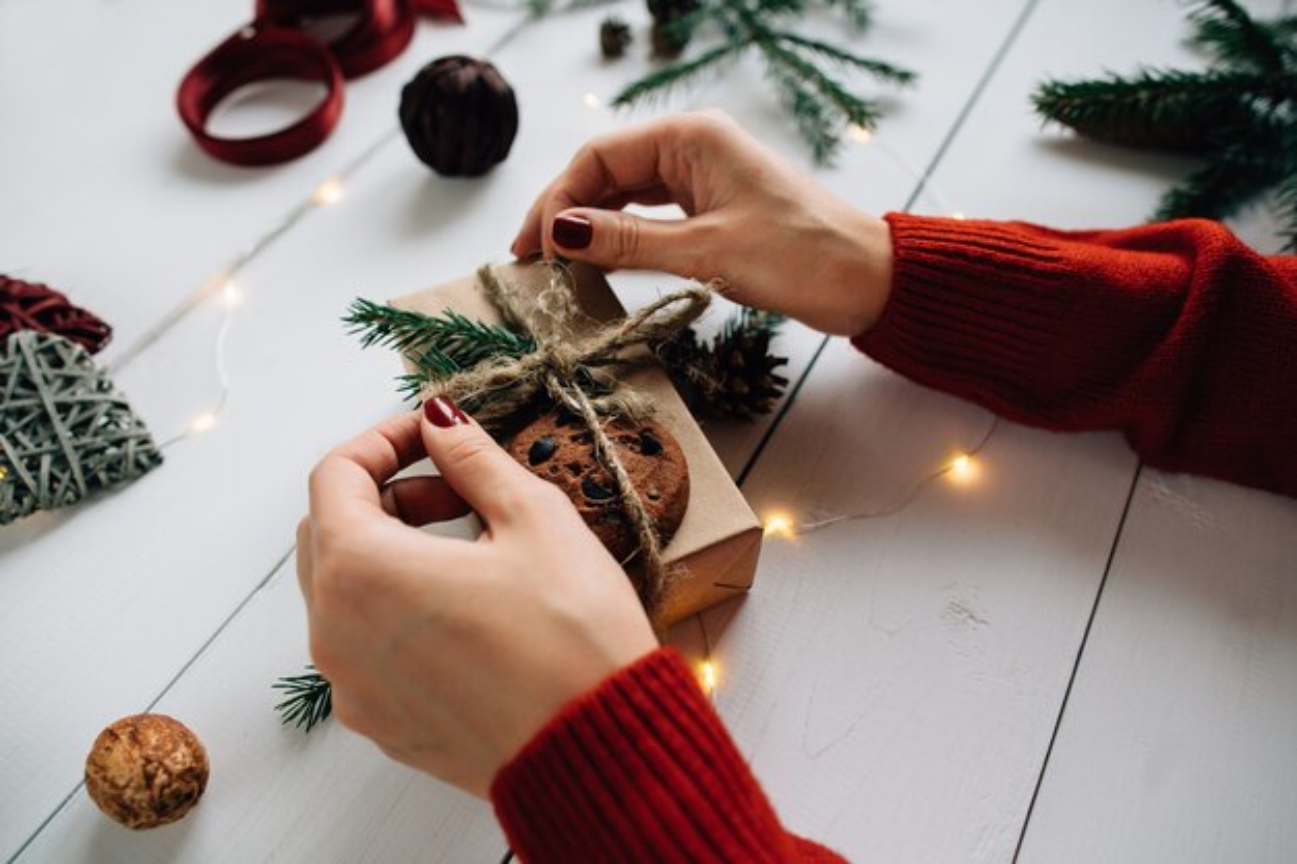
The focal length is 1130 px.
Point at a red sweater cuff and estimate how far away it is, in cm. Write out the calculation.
Pixel: (970, 307)
Endpoints: (894, 274), (1053, 342)
Span in pixels = √((1053 - 894)² + (342 - 274)²) = 173 px
True span ≈ 6.9 cm
Depth = focal length × true span / span in pixels = 1130 × 6.9 / 173 = 45.1 cm
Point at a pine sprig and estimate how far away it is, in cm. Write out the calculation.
Pixel: (434, 340)
Endpoints: (342, 322), (535, 349)
Span in pixels = √((535 - 342)² + (349 - 322)²) = 195 px
True span ≈ 7.0 cm
Depth = focal length × true span / span in pixels = 1130 × 7.0 / 195 = 40.6 cm
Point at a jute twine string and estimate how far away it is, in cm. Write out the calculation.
Pixel: (579, 380)
Endpoints: (492, 268), (666, 583)
Span in pixels = √((666 - 492)² + (583 - 268)²) = 360 px
True span ≈ 12.7 cm
Depth = focal length × true span / span in pixels = 1130 × 12.7 / 360 = 39.9 cm
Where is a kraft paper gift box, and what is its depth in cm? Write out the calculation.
Pixel: (711, 487)
Endpoints: (504, 268), (748, 587)
Span in pixels = √((748 - 504)² + (587 - 268)²) = 402 px
True span ≈ 14.0 cm
Depth = focal length × true span / span in pixels = 1130 × 14.0 / 402 = 39.4 cm
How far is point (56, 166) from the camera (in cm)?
54.7
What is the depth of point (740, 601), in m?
0.429
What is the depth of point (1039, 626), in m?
0.428
